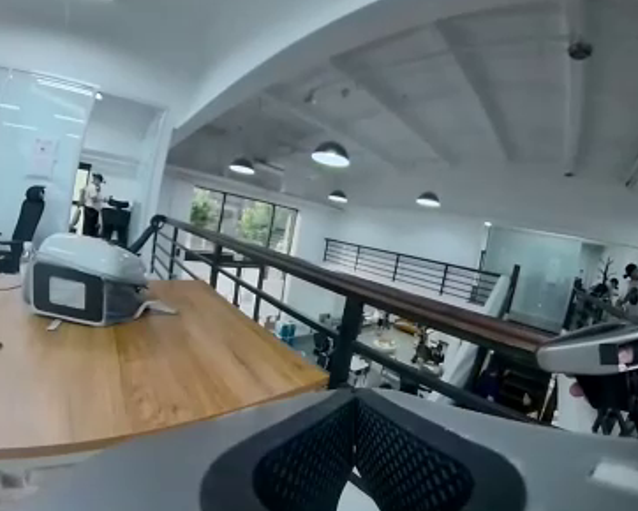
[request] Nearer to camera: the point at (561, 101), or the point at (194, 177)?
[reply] The point at (561, 101)
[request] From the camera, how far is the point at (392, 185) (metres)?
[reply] Approx. 6.74 m
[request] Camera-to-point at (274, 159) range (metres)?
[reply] Approx. 6.44 m
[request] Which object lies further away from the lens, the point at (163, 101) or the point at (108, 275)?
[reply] The point at (163, 101)
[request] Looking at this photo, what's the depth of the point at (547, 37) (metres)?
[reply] Approx. 1.67 m
